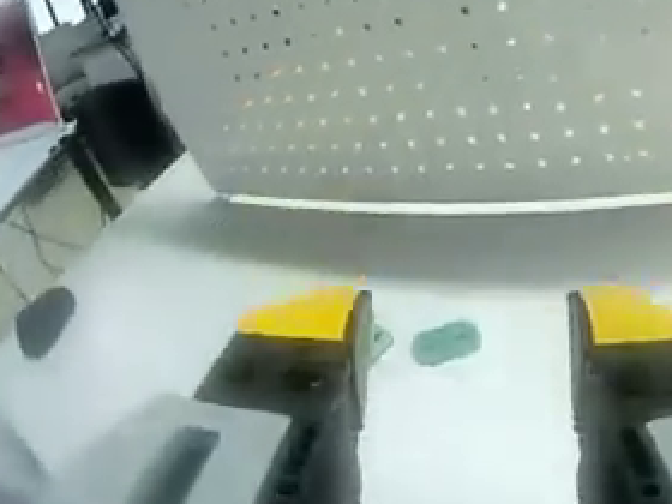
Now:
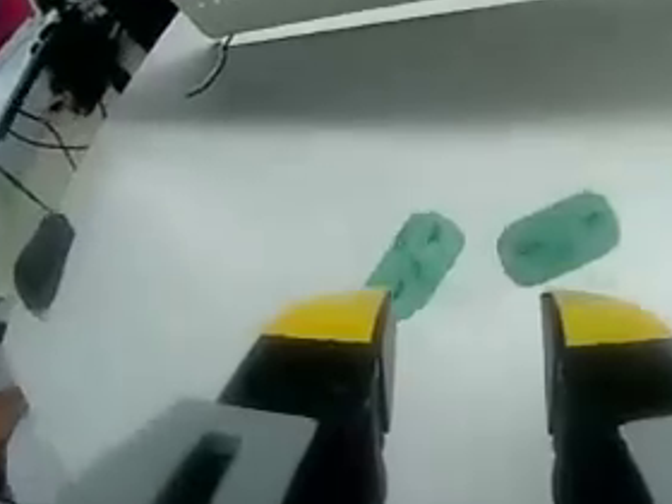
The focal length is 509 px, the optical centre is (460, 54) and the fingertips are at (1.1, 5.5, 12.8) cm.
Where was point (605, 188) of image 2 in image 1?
[476, 319]
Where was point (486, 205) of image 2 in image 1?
[404, 321]
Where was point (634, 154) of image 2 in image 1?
[503, 304]
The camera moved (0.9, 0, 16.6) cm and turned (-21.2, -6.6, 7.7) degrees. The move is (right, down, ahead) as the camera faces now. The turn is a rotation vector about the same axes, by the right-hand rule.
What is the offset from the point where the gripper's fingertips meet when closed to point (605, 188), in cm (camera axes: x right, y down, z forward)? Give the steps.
Same point in image 1: (476, 319)
Lens distortion: too large to triangulate
Estimated depth: about 18.3 cm
Right of the camera: about 5.5 cm
Down from the camera: about 5.1 cm
From the fingertips = (right, down, depth) - fingertips = (5.5, 5.1, 18.3) - (1.1, 5.5, 12.8) = (4.4, -0.4, 5.5) cm
Between the fingers? no
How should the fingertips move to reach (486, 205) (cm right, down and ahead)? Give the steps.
Same point in image 1: (404, 321)
Lens distortion: too large to triangulate
Estimated depth: about 20.2 cm
Right of the camera: about 1.0 cm
Down from the camera: about 6.2 cm
From the fingertips = (right, down, depth) - fingertips = (1.0, 6.2, 20.2) - (1.1, 5.5, 12.8) = (-0.1, 0.7, 7.4) cm
Between the fingers? no
